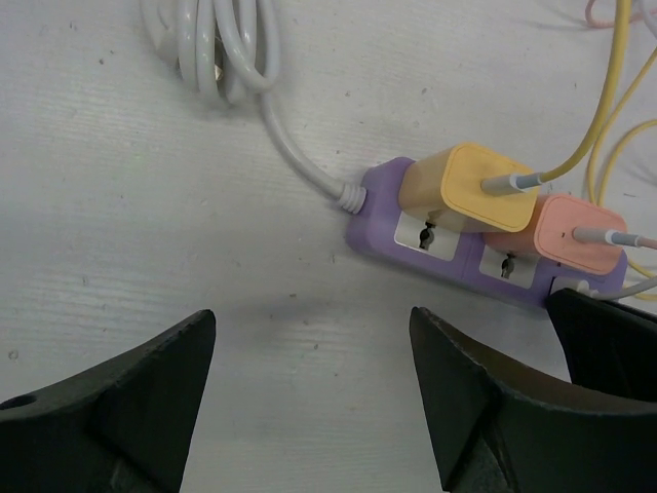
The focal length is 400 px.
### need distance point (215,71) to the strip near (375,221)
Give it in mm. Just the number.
97

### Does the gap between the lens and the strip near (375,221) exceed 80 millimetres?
Yes.

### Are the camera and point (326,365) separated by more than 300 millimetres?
No.

